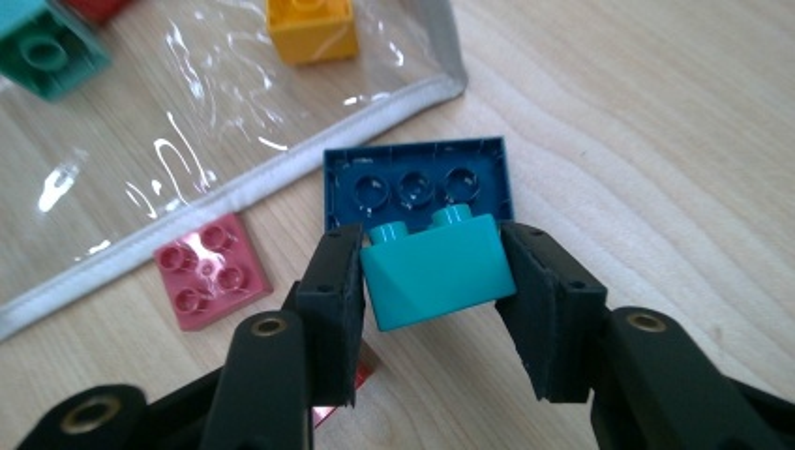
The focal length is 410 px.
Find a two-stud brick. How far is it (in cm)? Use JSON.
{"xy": [437, 272], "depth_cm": 8.9}
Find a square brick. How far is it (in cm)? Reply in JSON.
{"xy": [310, 30], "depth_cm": 14.7}
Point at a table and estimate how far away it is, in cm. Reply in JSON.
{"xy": [657, 141], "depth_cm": 15.4}
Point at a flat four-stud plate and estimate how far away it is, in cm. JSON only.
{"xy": [207, 270], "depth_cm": 14.1}
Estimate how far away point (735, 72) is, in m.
0.159
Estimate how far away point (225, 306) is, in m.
0.138
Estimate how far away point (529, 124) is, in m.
0.158
